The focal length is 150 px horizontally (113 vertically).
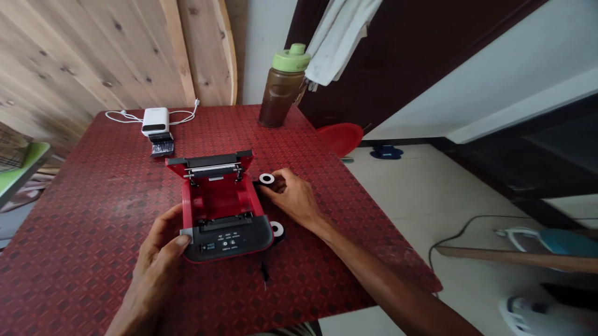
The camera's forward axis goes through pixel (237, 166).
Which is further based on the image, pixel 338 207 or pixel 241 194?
pixel 338 207

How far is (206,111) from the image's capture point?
551 millimetres

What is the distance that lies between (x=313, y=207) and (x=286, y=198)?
0.153ft

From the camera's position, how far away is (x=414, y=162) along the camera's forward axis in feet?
4.929

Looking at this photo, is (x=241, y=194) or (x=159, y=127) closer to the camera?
(x=241, y=194)

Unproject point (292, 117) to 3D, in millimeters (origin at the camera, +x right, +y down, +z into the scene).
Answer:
(201, -237, 549)

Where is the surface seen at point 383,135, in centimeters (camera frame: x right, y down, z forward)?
(122.7, -35.0, 126.3)

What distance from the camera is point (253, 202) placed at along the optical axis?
24.3 cm

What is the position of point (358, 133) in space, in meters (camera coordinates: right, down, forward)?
(0.863, -0.309, 1.071)

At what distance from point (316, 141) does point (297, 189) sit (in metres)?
0.296

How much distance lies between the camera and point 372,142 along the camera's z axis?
1542 millimetres

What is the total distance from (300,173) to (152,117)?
0.483 meters

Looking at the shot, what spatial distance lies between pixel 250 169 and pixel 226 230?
0.215 metres

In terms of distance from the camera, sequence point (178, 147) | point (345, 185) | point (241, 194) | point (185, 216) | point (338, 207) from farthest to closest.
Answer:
point (178, 147) → point (345, 185) → point (338, 207) → point (241, 194) → point (185, 216)

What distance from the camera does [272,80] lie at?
1.199ft

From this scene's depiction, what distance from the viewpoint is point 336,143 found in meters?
1.120

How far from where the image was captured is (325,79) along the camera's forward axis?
628mm

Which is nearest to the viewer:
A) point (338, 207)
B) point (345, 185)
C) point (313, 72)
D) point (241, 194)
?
point (241, 194)

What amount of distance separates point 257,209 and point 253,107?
51.9 cm

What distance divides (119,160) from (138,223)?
0.230 metres

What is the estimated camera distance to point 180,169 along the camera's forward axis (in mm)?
210

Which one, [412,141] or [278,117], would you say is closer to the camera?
[278,117]

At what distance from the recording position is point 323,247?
282mm
